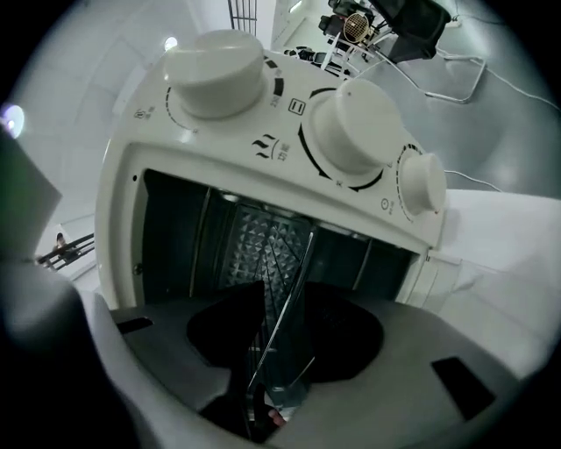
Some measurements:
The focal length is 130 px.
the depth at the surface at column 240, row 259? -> 12.3 in
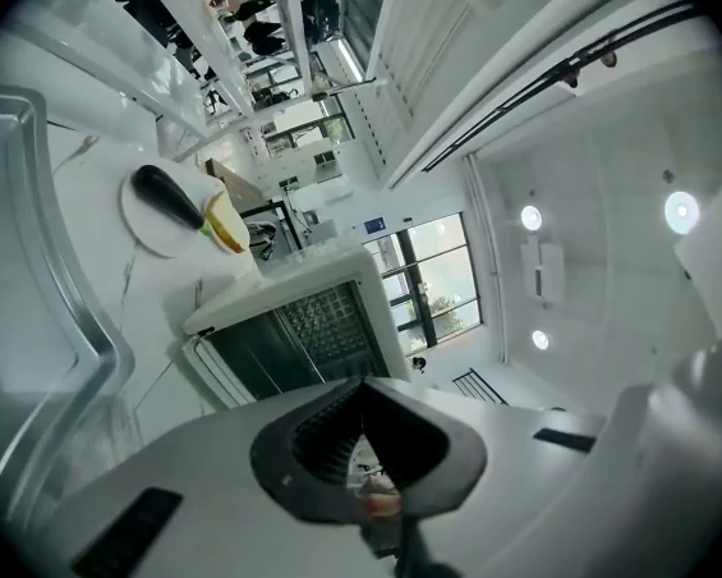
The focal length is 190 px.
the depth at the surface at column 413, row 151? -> 94.7 in
